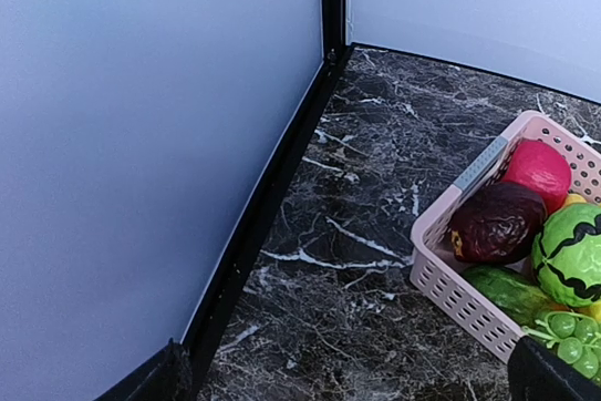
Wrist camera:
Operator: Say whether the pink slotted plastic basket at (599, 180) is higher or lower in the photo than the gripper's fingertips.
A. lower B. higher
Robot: B. higher
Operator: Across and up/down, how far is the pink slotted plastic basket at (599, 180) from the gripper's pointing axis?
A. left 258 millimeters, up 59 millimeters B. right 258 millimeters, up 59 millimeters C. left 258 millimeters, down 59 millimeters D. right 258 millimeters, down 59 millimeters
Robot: D. right 258 millimeters, down 59 millimeters
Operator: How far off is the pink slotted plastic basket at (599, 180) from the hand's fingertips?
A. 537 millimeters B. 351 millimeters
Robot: B. 351 millimeters
